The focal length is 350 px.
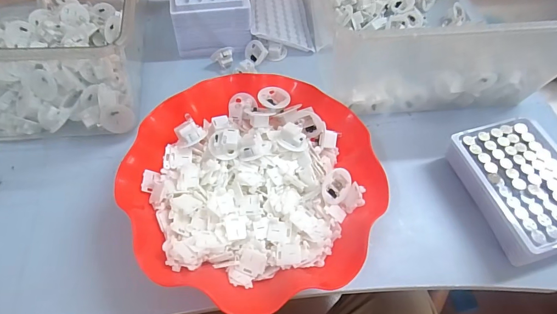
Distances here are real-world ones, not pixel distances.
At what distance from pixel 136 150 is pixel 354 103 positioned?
0.799 feet

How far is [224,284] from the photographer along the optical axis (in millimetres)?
275

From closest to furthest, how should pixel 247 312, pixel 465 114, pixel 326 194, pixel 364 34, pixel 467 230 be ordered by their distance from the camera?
1. pixel 247 312
2. pixel 326 194
3. pixel 467 230
4. pixel 465 114
5. pixel 364 34

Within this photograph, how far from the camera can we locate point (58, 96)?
367mm

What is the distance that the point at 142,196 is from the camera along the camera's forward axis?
0.306m

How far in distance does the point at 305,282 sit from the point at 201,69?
1.027ft

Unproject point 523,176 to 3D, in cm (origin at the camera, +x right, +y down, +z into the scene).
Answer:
(23.4, 1.9, 34.1)

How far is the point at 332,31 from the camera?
1.593 feet

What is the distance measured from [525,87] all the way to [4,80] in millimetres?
595

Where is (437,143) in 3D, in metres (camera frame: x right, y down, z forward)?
(0.181, -0.015, 0.404)

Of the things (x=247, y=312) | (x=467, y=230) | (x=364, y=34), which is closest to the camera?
(x=247, y=312)

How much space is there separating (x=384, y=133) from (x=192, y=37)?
10.59 inches

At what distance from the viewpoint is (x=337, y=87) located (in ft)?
1.452

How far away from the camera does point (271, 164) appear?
1.091ft

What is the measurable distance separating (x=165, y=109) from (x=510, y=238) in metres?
0.344

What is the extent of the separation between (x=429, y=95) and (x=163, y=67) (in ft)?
1.105

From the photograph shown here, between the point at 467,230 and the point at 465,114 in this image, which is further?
the point at 465,114

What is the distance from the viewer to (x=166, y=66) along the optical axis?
0.464 m

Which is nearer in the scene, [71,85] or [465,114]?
[71,85]

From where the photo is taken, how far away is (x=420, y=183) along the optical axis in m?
0.387

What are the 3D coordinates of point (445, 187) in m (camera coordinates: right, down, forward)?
(0.181, 0.033, 0.384)

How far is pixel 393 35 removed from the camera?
0.479m
